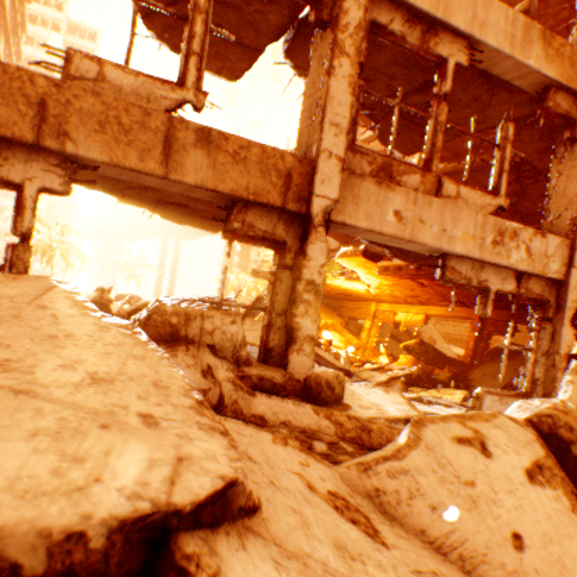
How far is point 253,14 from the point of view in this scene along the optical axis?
710 centimetres

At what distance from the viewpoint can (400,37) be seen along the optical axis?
6348mm

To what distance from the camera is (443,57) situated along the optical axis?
22.0 feet

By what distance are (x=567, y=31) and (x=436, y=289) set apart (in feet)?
30.5

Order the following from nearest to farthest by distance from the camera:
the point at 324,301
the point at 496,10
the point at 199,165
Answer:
the point at 199,165
the point at 496,10
the point at 324,301

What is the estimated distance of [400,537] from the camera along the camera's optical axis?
316cm

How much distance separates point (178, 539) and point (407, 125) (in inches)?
373

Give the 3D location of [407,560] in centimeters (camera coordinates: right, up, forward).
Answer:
(73, -173, 287)

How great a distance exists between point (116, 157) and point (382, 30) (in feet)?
13.1

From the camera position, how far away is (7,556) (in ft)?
4.53

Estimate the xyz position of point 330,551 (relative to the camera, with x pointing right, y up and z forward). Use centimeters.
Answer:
(22, -144, 243)

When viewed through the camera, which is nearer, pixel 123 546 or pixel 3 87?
pixel 123 546

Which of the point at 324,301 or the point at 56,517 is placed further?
the point at 324,301

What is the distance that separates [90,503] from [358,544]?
1769 millimetres

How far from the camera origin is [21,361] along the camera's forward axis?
91.9 inches

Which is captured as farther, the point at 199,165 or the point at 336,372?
the point at 336,372

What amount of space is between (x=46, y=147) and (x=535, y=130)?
10.5 m

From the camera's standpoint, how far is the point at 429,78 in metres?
8.19

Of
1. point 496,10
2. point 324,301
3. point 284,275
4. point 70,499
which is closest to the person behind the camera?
point 70,499

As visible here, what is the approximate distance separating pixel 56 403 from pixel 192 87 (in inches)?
155

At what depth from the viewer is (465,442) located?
4219 mm

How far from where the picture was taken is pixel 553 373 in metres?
7.85

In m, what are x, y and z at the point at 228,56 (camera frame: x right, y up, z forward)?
(-1.14, 4.18, 8.24)
